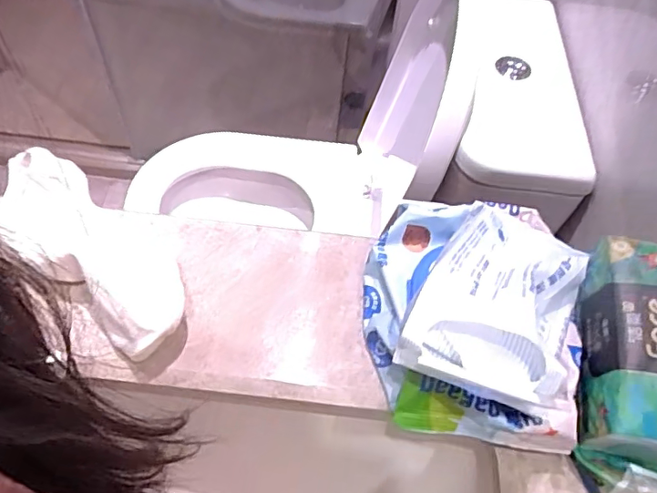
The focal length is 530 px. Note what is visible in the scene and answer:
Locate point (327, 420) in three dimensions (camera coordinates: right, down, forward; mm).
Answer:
(-1, 134, 410)

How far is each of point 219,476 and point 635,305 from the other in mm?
335

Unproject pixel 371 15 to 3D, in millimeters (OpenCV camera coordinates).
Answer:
(120, -651, 1503)

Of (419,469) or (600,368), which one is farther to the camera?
(419,469)

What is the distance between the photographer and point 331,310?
401mm

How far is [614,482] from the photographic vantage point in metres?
0.319

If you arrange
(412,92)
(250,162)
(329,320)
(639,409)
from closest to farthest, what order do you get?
1. (639,409)
2. (329,320)
3. (412,92)
4. (250,162)

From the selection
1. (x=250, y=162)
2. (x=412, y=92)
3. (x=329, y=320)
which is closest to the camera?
(x=329, y=320)

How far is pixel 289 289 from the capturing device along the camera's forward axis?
0.408 metres

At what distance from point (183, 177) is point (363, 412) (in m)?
0.883

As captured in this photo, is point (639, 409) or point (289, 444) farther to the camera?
point (289, 444)

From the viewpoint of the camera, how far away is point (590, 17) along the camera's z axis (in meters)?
0.849

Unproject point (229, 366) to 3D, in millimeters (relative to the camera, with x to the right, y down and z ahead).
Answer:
(-69, 83, 368)

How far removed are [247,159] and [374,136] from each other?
10.96 inches

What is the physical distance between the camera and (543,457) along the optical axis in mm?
348

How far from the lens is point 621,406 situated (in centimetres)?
30.8

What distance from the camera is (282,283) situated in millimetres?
410

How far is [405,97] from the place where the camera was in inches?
40.73

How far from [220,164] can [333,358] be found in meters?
0.830

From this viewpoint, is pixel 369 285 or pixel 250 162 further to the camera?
pixel 250 162

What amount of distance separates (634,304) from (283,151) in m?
0.872

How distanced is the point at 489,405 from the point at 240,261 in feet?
0.688

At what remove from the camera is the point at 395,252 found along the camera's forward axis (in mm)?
398
